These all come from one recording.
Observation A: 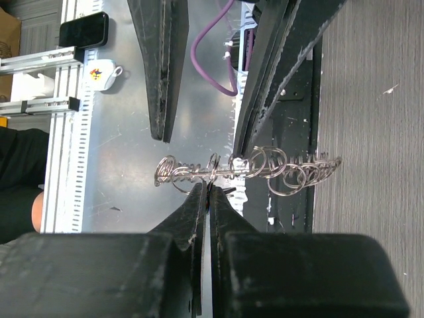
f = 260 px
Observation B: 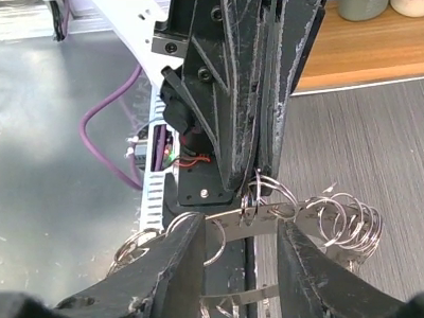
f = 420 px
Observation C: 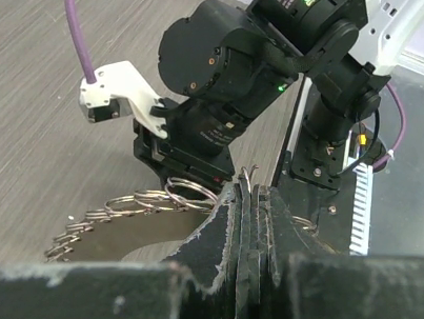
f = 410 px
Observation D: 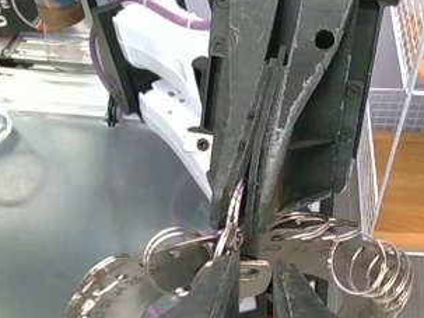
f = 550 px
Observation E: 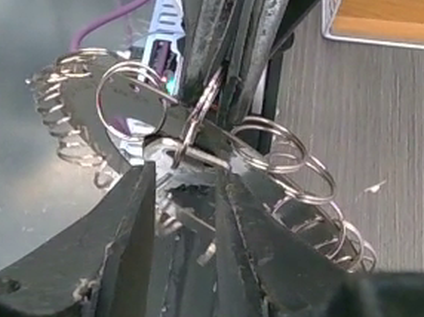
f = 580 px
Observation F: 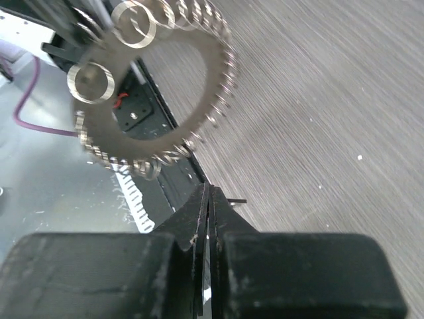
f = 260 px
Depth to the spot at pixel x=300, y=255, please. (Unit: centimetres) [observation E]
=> Around 9.1 cm
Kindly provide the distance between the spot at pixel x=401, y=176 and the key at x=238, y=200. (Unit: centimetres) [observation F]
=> Around 20.4 cm
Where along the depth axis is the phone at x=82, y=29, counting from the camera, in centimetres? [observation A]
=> Around 58.5 cm
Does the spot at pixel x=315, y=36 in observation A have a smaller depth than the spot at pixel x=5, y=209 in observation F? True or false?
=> True
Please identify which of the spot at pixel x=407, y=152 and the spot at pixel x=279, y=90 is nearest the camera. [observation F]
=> The spot at pixel x=407, y=152
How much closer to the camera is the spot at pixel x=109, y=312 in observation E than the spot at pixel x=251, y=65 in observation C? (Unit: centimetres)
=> 22.4 cm
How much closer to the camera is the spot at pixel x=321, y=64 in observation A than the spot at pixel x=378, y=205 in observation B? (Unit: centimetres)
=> 7.1 cm
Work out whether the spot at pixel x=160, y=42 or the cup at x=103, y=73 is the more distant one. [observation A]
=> The cup at x=103, y=73
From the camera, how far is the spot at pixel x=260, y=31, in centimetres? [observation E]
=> Around 14.5 cm
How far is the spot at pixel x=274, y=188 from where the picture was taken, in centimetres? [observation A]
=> Around 43.4 cm
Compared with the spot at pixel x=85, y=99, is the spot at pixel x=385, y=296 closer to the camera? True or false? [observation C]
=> True
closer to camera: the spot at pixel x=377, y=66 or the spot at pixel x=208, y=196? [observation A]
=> The spot at pixel x=208, y=196
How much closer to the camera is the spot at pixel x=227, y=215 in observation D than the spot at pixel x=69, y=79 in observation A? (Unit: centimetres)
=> 44.2 cm
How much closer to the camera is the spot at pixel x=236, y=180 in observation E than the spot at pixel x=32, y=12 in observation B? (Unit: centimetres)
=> 65.4 cm
